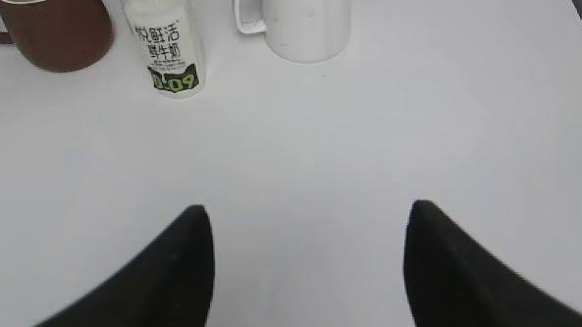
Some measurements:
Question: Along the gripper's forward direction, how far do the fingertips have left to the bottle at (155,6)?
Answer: 291 mm more.

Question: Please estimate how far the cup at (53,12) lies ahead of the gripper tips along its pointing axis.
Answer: Around 339 mm to go.

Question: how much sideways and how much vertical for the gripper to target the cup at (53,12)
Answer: Shift it 219 mm to the left and 0 mm up.

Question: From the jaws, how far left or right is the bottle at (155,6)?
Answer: It comes to 116 mm to the left.

